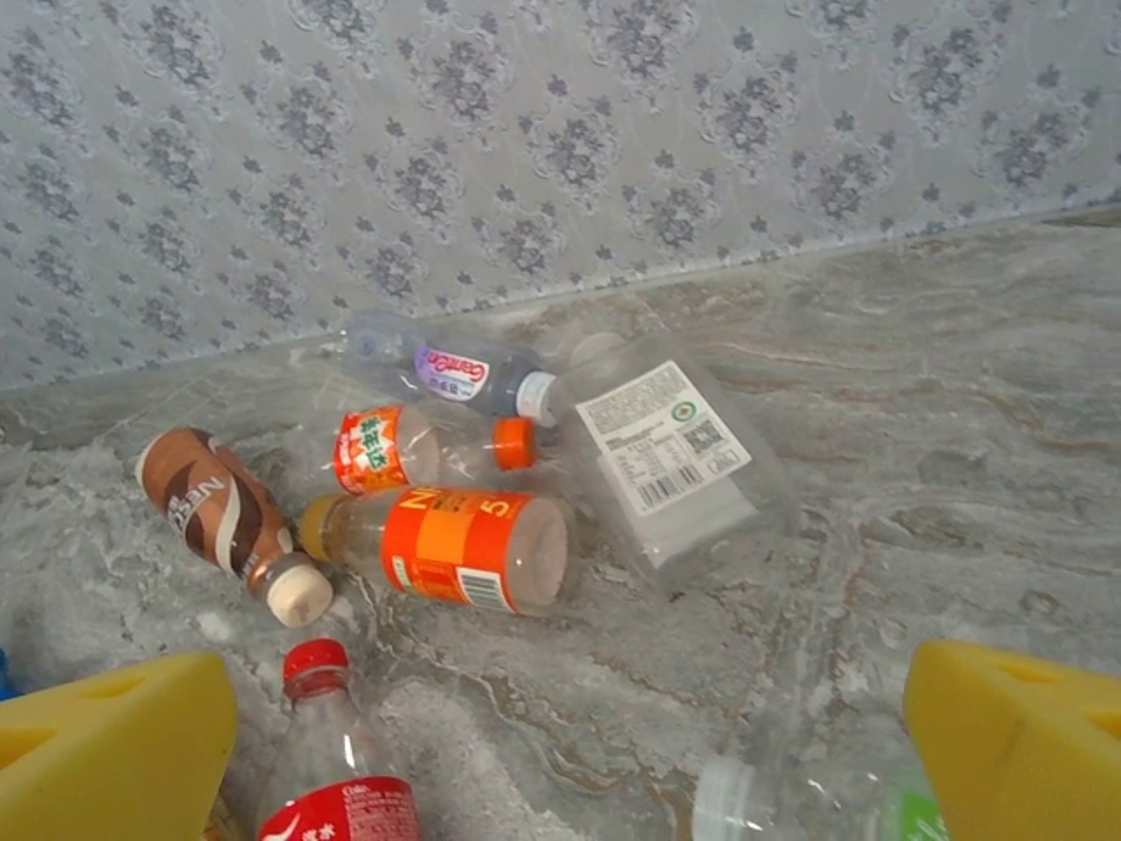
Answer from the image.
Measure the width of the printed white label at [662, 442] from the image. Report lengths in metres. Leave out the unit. 0.061
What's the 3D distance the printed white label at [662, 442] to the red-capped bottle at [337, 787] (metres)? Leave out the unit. 0.207
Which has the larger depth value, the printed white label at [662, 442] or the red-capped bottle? printed white label
